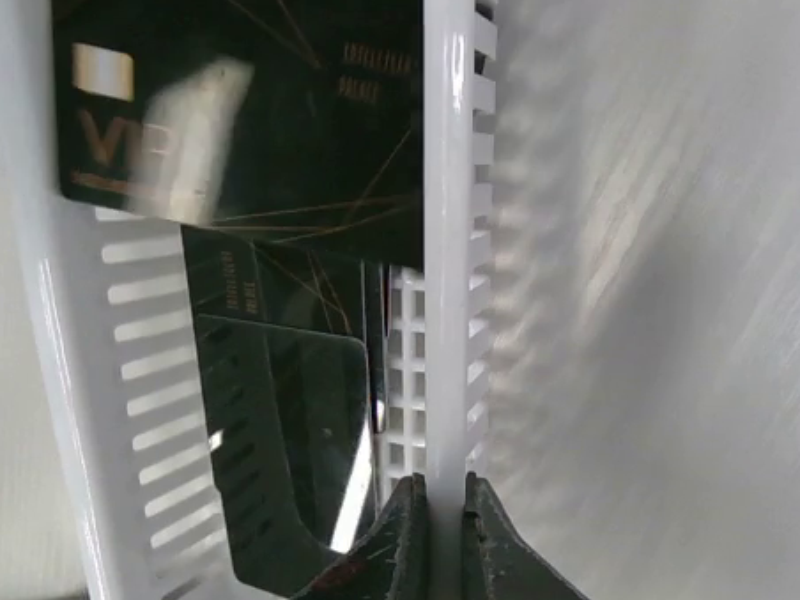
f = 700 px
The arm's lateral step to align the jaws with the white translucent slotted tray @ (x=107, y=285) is 0.083 m left.
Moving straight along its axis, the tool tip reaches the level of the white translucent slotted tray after 0.047 m.
